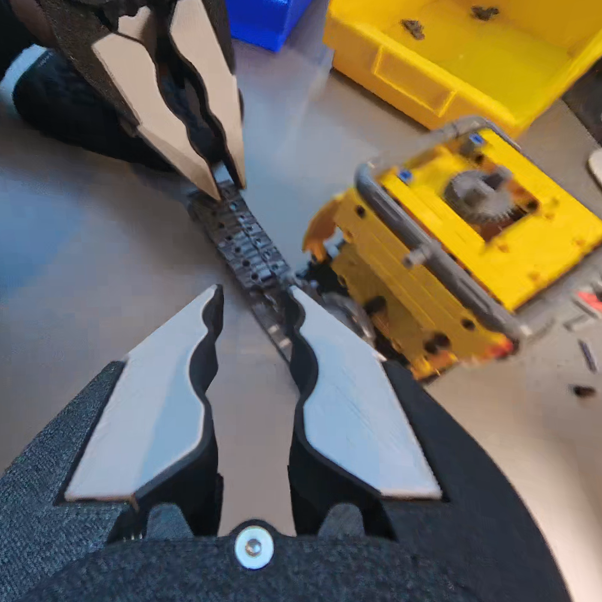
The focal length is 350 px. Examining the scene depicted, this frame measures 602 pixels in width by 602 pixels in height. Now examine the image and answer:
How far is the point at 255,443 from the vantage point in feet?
0.653

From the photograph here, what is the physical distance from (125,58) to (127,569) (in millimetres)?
228

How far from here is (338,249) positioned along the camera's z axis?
0.658 feet

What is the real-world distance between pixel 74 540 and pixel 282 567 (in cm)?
3.4

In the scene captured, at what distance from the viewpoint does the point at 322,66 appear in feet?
1.285

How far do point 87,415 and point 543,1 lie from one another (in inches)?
25.29

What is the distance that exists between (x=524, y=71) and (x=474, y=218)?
41.3cm

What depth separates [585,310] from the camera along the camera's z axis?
0.996 ft

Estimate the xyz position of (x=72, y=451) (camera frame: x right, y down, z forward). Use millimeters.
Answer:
(-46, 31, 62)

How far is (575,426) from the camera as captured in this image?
0.830ft

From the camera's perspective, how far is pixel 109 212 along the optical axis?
251 millimetres

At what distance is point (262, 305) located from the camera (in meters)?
0.237

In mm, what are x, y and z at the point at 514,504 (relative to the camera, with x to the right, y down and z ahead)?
(37, 37, 64)

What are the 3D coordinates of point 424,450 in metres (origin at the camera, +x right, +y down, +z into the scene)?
(0.024, 0.031, 0.072)

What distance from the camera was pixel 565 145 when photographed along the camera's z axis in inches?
16.01

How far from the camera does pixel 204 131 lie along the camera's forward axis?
0.282 meters
